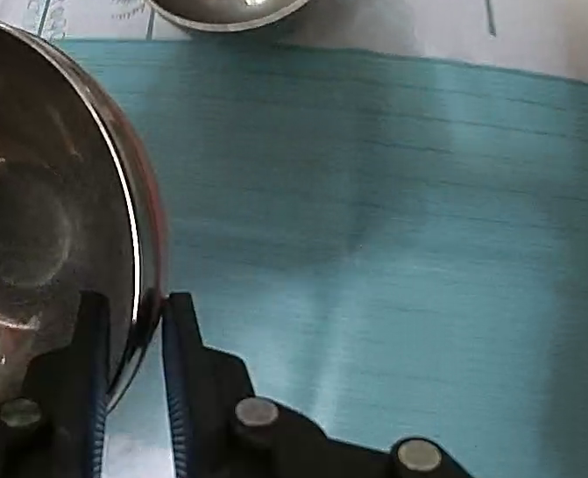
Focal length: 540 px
- Which one's nearer, the surface at (364, 161) or the surface at (75, 438)?
= surface at (75, 438)
- Checking: how far is the surface at (534, 340) from my camera right now? [meters]
= 0.261
- What is the depth value of the surface at (166, 313)? [meters]
= 0.115
- Not the pixel distance, the real one: how far is the surface at (393, 55) from the surface at (364, 161)? [meters]
= 0.063
- Any idea how far the surface at (75, 438) is from the surface at (534, 340)? [meters]
= 0.248
- Next, the distance between the surface at (166, 313) and the surface at (508, 15). [meters]
= 0.274
- So how far away from us is the surface at (362, 196) in this picture? [meters]
= 0.277
- Guess how far the surface at (393, 55) is from the lens. [meters]
= 0.285
